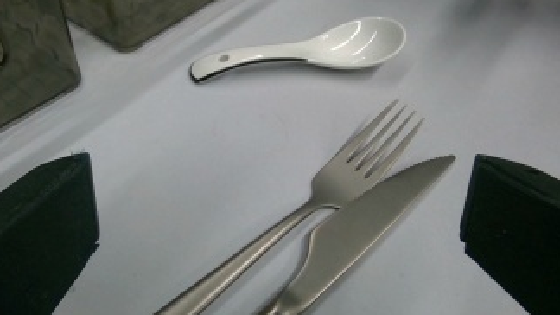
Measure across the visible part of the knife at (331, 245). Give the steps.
Real size: about 2.1 cm
Edges: (315, 228), (351, 266)
Size in the image = sqrt((351 - 315)^2 + (266 - 228)^2) = 52 px
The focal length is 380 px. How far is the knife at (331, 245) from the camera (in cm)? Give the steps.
Depth = focal length * real size / size in the image = 380 * 2.1 / 52 = 15.3 cm
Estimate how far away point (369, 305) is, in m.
0.143
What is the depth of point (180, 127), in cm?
19.5
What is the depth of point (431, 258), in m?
0.158
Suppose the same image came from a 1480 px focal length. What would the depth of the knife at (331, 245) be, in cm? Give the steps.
Depth = focal length * real size / size in the image = 1480 * 2.1 / 52 = 59.8 cm
